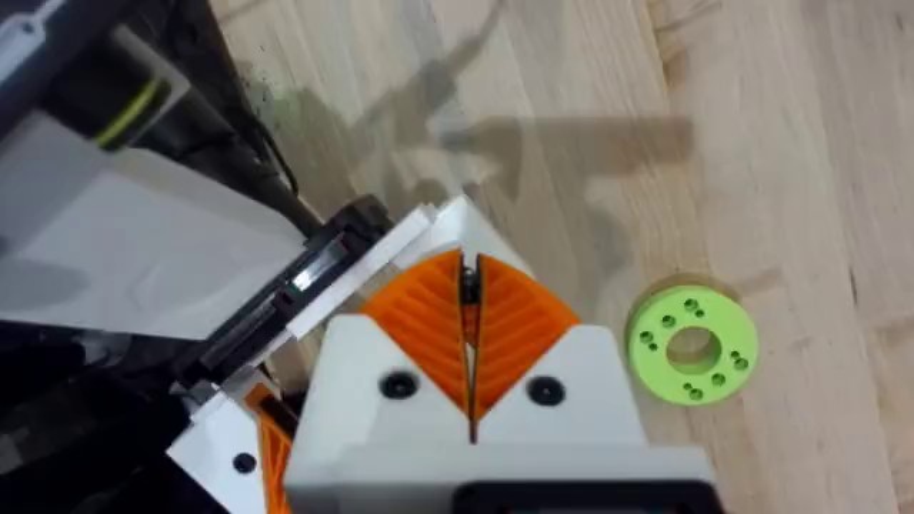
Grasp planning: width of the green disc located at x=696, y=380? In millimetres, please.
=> 89
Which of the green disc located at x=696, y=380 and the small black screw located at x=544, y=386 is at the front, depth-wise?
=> small black screw
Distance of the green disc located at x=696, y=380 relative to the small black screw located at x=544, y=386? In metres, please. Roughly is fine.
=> 0.30
